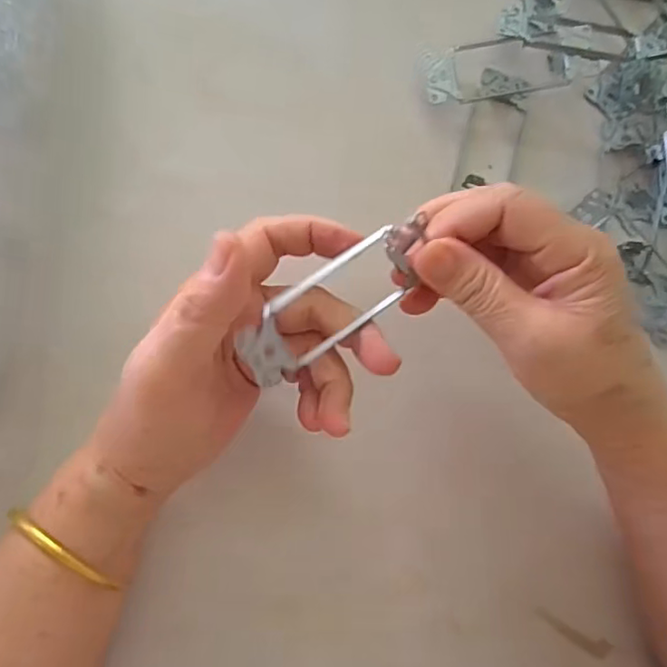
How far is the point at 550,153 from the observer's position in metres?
0.37

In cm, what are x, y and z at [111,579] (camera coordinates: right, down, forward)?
(-10.5, 11.6, 27.6)

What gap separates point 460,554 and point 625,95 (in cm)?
30.3

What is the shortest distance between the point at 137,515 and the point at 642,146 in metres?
0.38

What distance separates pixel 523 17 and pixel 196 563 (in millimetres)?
384

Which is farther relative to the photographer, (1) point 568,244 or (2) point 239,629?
(2) point 239,629

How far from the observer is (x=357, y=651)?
12.64 inches

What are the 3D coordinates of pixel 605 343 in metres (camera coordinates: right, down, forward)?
(0.114, 0.004, 0.245)

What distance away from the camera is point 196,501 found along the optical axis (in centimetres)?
31.5

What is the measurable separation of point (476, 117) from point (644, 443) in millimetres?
227

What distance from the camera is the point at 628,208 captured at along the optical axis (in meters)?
0.38

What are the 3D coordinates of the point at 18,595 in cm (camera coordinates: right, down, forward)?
(-13.7, 11.4, 25.3)

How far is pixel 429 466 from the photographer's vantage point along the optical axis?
1.089 feet

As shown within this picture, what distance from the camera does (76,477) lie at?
25.8 cm

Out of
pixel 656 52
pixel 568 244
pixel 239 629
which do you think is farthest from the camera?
pixel 656 52

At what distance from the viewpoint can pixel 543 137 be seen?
37.7cm

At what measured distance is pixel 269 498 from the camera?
0.32 meters

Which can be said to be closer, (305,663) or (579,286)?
(579,286)

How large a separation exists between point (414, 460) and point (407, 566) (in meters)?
0.06

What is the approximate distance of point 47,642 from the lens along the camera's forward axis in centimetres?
25.7

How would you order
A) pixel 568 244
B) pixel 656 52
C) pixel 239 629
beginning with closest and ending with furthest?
pixel 568 244, pixel 239 629, pixel 656 52

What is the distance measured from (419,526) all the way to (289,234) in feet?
0.59

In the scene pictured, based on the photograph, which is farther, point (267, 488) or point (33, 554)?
point (267, 488)
